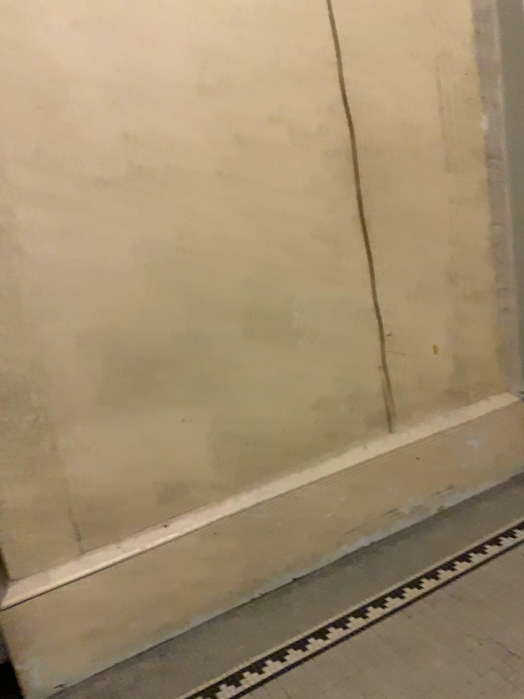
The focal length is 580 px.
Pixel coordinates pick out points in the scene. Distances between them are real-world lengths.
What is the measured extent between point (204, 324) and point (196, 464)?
50 cm

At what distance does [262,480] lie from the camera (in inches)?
86.7

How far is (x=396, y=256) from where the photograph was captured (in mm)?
2340

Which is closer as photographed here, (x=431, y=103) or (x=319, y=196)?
(x=319, y=196)

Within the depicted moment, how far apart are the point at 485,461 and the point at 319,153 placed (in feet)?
5.13

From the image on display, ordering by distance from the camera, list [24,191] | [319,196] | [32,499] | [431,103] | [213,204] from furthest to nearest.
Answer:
[431,103]
[319,196]
[213,204]
[32,499]
[24,191]

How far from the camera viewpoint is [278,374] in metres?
2.16

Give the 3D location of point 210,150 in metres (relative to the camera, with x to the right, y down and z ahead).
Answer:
(-0.17, -0.63, 1.92)

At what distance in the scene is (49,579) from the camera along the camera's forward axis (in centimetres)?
182

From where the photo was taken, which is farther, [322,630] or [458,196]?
[458,196]

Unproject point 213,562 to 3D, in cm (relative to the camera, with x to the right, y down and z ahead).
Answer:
(-17, 79, 208)

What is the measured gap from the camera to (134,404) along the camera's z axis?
1926 mm

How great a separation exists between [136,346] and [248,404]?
47 cm

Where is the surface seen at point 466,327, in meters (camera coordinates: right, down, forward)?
(0.91, -0.06, 2.57)

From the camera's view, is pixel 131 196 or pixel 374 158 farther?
pixel 374 158

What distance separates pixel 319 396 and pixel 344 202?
0.75 meters

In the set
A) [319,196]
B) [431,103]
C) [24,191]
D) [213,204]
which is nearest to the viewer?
[24,191]

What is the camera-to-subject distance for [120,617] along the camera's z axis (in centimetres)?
194

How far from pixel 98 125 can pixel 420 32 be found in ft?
4.32

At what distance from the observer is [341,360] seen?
7.50 ft

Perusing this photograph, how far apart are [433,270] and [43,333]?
1.57 m

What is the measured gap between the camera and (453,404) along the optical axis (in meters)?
2.58

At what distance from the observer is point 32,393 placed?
69.6 inches
